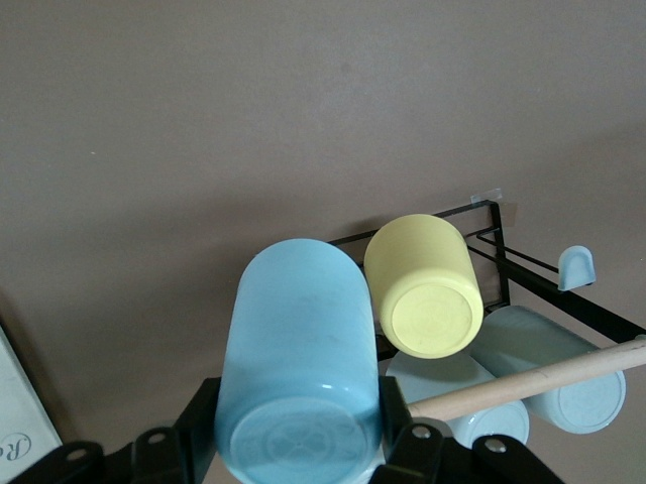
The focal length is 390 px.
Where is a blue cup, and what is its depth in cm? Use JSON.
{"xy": [300, 374], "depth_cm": 11.9}
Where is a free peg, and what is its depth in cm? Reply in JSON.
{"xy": [575, 266], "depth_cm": 25.8}
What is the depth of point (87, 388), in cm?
36.9
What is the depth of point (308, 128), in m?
0.335
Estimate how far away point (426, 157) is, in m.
0.354
